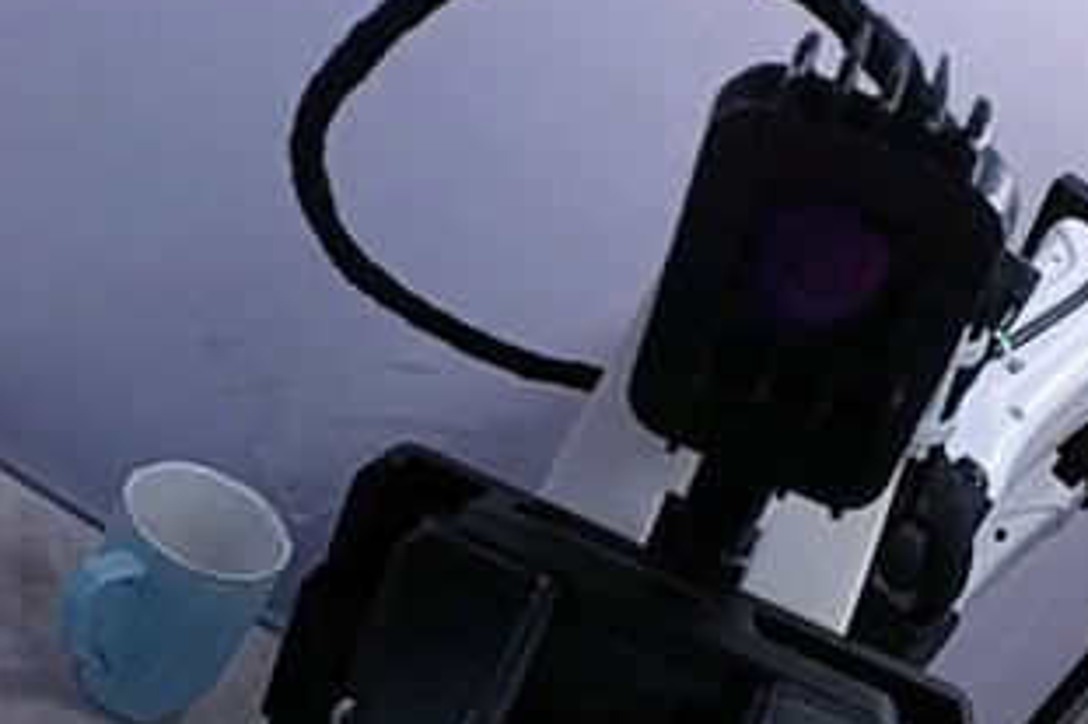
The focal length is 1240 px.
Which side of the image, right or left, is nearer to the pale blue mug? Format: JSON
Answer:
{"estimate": "left"}
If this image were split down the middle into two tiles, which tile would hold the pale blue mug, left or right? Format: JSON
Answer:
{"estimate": "left"}
